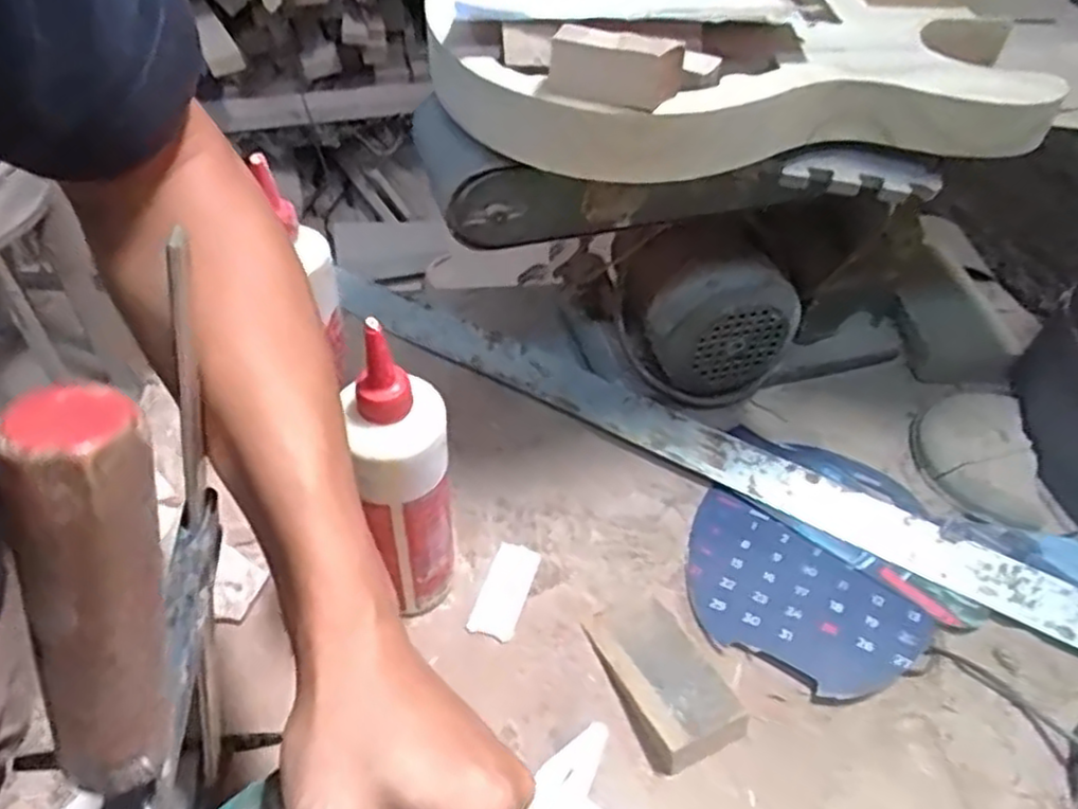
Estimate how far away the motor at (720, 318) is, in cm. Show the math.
Endpoints: (661, 231), (760, 379)
Physical size ≈ 15.7 cm
Size in the image = √((760 − 661)² + (379 − 231)²) = 178 px
Focal length ≈ 760 px
Depth = focal length × physical size / size in the image = 760 × 15.7 / 178 = 67.0 cm
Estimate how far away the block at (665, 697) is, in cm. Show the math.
Endpoints: (620, 603), (705, 758)
Physical size ≈ 11.8 cm
Size in the image = √((705 − 620)² + (758 − 603)²) = 177 px
Depth = focal length × physical size / size in the image = 760 × 11.8 / 177 = 50.7 cm
